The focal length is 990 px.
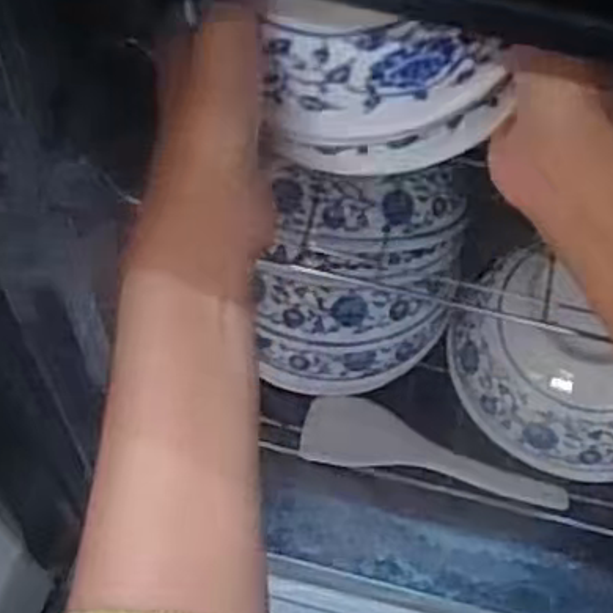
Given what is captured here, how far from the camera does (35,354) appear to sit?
1.457 feet

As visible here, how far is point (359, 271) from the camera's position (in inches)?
24.83

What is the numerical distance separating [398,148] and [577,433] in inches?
11.91

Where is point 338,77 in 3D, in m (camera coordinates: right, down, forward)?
(0.012, -0.088, 0.380)

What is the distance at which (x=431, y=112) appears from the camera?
1.308 feet

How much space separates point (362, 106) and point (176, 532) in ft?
0.591

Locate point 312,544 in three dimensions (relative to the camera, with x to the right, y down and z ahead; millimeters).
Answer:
(4, 176, 734)

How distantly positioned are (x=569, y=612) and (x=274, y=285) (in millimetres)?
334

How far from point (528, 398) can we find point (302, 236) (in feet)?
0.606

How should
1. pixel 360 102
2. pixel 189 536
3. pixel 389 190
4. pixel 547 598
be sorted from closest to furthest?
1. pixel 189 536
2. pixel 360 102
3. pixel 389 190
4. pixel 547 598

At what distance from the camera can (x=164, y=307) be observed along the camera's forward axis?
0.327m

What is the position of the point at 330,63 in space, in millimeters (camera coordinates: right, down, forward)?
(9, -93, 377)

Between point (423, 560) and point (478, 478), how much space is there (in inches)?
3.96

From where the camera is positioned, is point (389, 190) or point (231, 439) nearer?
point (231, 439)

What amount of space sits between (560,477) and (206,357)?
0.399 metres

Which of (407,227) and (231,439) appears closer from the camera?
(231,439)

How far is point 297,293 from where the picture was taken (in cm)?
63.6

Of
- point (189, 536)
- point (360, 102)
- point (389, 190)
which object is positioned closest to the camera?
point (189, 536)

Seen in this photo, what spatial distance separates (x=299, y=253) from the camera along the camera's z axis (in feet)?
2.042

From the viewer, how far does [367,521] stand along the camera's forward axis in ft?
2.390

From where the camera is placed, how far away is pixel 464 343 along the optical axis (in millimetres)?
679

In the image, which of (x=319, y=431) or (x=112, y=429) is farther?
(x=319, y=431)

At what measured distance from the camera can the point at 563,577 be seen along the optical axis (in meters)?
0.729
